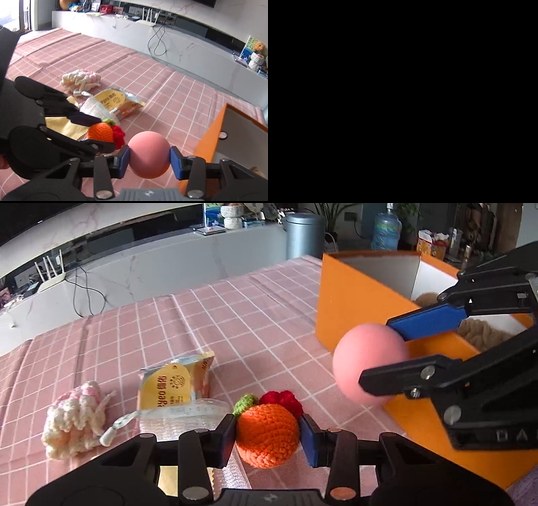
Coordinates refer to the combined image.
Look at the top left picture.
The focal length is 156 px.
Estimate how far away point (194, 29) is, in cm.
140.6
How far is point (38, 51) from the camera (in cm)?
45.9
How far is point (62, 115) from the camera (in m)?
0.17
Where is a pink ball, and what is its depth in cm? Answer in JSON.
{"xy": [149, 153], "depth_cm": 14.6}
